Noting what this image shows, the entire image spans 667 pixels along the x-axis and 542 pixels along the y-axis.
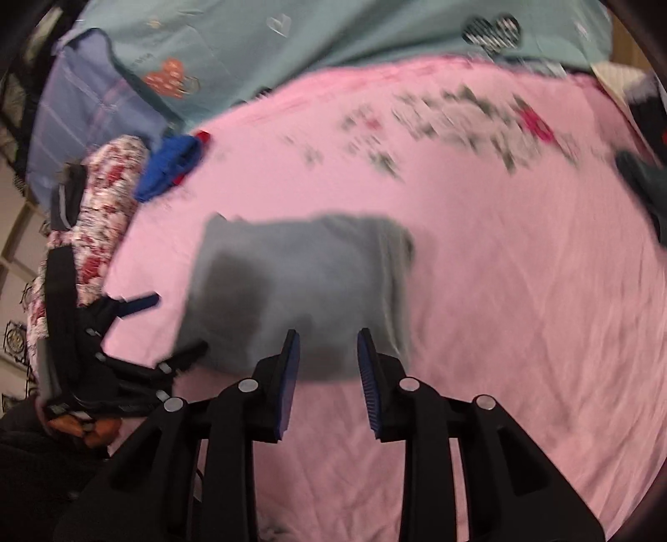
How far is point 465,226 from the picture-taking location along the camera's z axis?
0.701ft

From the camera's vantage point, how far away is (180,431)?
5.3cm

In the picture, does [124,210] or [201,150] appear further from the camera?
[124,210]

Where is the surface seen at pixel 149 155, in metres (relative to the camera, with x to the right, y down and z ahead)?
(-0.567, -0.365, 0.597)

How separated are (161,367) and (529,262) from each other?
30.9cm

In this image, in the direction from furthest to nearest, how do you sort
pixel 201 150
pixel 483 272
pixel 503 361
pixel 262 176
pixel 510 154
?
pixel 201 150 > pixel 262 176 > pixel 510 154 > pixel 483 272 > pixel 503 361

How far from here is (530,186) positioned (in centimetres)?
20.4

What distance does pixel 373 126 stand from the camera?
0.324m

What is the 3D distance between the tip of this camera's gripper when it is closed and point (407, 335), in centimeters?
8.3

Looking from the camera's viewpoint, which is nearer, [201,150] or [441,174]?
[441,174]

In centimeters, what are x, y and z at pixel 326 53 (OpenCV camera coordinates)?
(-0.7, -43.7, 37.7)

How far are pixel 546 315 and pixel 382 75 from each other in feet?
1.514

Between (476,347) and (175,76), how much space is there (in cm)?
78.3

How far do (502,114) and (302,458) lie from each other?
0.475m

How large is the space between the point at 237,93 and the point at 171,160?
241 mm

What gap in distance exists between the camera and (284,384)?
0.082 metres

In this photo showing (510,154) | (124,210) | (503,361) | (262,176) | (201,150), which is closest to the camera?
(503,361)

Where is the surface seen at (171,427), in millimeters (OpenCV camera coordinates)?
(-45, 44, 53)

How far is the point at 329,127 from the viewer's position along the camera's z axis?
14.09 inches

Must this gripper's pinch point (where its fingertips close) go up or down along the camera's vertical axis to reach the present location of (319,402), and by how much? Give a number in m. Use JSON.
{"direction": "down", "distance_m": 0.068}

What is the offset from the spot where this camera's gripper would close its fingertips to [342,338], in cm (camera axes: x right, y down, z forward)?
(0.9, 1.6, 6.9)

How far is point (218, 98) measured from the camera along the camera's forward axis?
51.2 centimetres

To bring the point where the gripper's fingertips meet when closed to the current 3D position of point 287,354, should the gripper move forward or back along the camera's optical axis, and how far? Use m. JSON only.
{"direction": "back", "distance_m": 0.030}

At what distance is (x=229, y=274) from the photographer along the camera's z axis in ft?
0.863

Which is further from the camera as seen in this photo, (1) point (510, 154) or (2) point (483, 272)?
(1) point (510, 154)

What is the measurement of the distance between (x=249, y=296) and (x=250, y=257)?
0.043 meters

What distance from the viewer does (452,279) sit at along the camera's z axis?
0.196 meters
